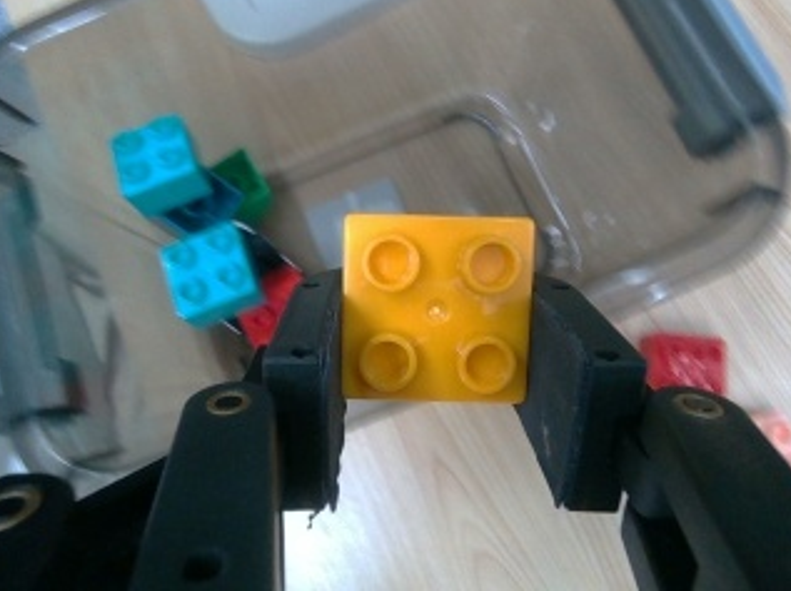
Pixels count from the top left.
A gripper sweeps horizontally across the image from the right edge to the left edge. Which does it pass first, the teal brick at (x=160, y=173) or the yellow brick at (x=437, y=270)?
The yellow brick.
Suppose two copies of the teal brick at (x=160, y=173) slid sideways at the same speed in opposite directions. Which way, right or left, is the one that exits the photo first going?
Left.
